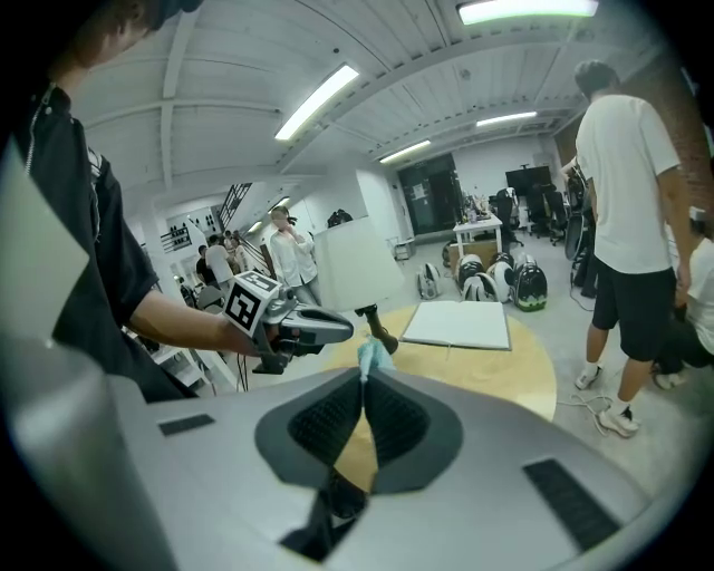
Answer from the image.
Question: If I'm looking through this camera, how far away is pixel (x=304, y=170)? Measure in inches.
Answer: Roughly 137.4 inches from the viewpoint.

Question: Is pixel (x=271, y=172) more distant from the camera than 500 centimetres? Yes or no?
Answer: no

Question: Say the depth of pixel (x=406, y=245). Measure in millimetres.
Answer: It's about 4211 millimetres away.

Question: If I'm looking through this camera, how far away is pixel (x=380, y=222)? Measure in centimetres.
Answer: It's about 403.7 centimetres away.

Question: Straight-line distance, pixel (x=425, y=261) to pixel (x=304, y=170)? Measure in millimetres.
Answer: approx 3623 millimetres

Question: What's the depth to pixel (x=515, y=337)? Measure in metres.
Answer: 0.341 metres or so.

